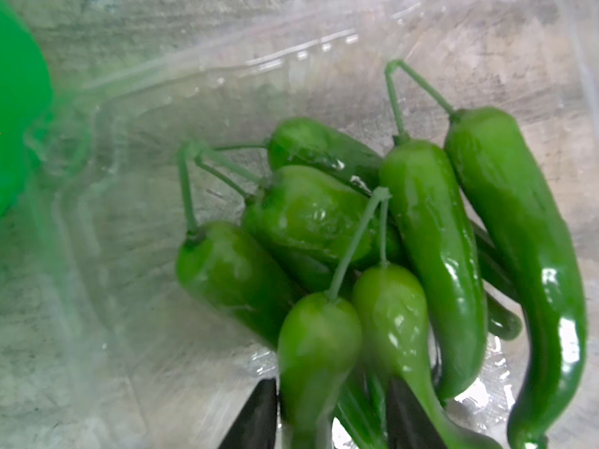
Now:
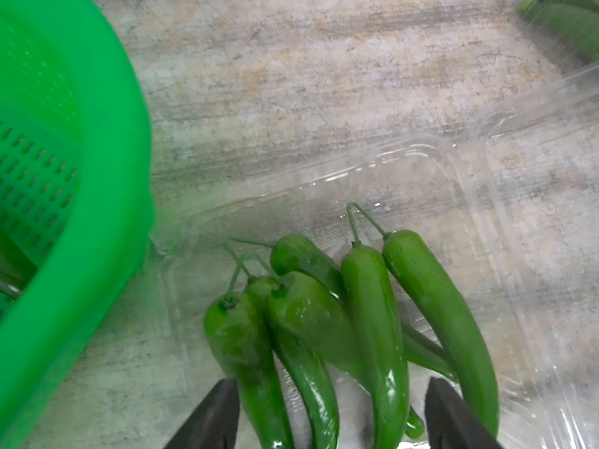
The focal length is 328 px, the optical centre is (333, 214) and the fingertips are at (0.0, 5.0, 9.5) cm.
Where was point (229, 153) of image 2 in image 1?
[174, 6]
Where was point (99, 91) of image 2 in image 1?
out of view
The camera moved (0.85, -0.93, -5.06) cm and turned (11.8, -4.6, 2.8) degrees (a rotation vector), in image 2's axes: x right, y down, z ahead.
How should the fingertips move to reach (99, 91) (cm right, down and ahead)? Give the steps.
In image 1: out of view, so can't triangulate
Estimated depth ≈ 8.5 cm
Right of the camera ≈ -6.1 cm
Down from the camera ≈ -3.0 cm
From the fingertips = (right, down, depth) − fingertips = (-6.1, -3.0, 8.5) − (0.0, 5.0, 9.5) = (-6.1, -8.0, -1.0) cm
Between the fingers? no
